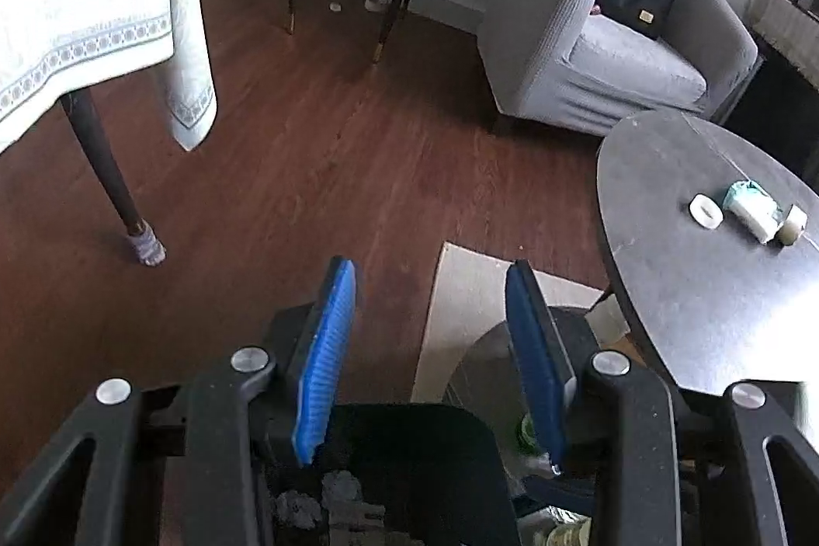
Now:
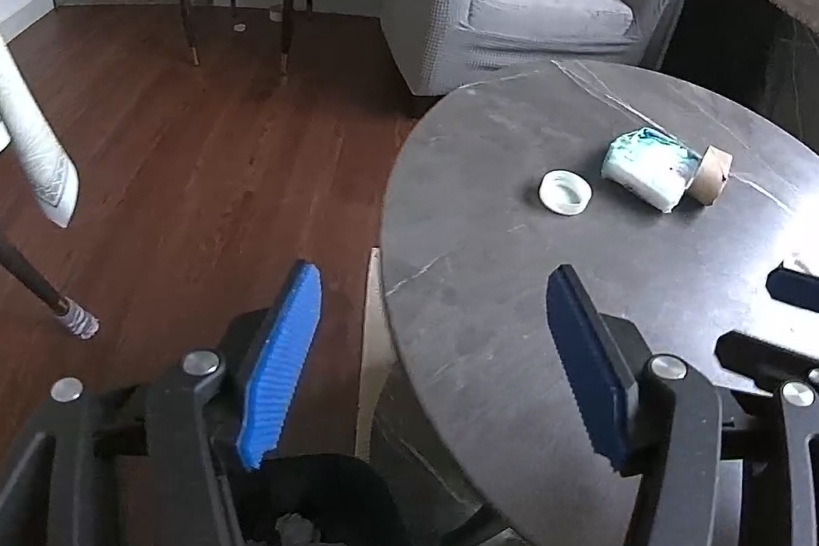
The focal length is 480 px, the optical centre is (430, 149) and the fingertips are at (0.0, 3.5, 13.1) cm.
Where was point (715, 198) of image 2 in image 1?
[793, 242]
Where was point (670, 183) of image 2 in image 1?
[768, 224]
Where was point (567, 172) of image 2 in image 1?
[707, 198]
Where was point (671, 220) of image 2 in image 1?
[763, 250]
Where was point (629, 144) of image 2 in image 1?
[741, 189]
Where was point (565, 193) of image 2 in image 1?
[704, 213]
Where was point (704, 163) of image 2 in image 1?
[790, 215]
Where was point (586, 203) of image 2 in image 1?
[718, 223]
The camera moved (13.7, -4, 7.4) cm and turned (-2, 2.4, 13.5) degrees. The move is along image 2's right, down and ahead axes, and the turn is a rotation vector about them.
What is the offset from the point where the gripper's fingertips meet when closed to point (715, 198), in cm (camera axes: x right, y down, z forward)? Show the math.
In image 1: (793, 242)
Lens distortion: too large to triangulate
Depth by eye ≈ 28.6 cm
Right of the camera ≈ 19.6 cm
Down from the camera ≈ 3.3 cm
Offset = (right, down, depth) - fingertips = (19.6, 3.3, 28.6) - (0.0, 3.5, 13.1) = (19.6, -0.2, 15.5) cm
Between the fingers? no
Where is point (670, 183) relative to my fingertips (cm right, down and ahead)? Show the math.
In image 1: (768, 224)
Lens distortion: too large to triangulate
Depth by eye ≈ 28.9 cm
Right of the camera ≈ 15.9 cm
Down from the camera ≈ 2.2 cm
Offset = (right, down, depth) - fingertips = (15.9, 2.2, 28.9) - (0.0, 3.5, 13.1) = (15.9, -1.3, 15.8) cm
Between the fingers? no
